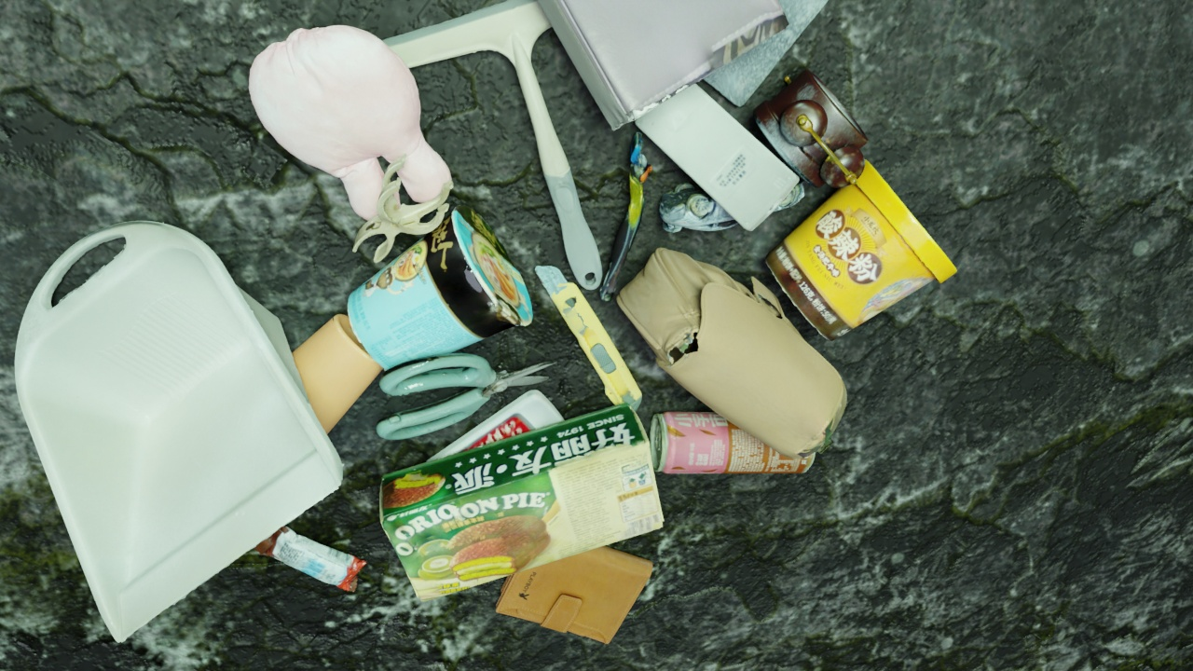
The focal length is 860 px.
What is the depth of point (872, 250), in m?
0.656
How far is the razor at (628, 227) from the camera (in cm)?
70.5
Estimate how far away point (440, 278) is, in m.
0.635
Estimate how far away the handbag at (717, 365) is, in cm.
71.2
